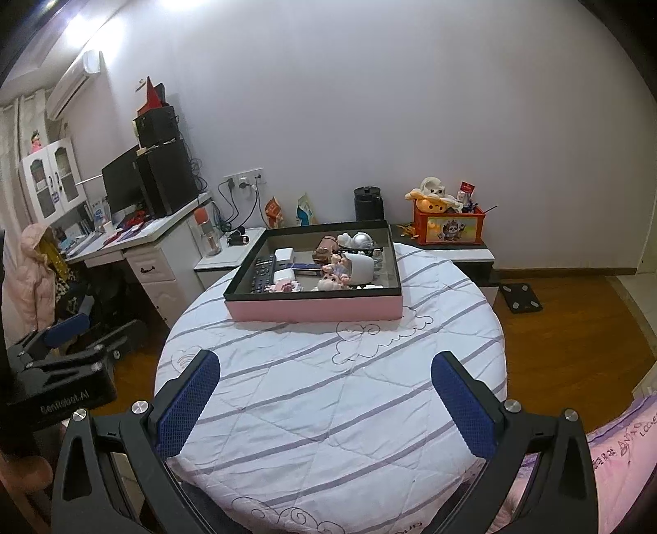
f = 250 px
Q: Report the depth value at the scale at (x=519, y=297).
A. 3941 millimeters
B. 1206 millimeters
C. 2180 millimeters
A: B.
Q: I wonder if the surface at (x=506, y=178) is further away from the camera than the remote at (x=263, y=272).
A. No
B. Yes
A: B.
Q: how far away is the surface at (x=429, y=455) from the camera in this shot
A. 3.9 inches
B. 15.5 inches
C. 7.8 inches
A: C.
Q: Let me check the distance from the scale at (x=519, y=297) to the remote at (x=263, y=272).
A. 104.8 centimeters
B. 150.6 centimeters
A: B.
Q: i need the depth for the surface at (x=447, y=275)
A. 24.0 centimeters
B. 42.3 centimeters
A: B.
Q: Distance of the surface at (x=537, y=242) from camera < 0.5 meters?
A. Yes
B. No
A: B.
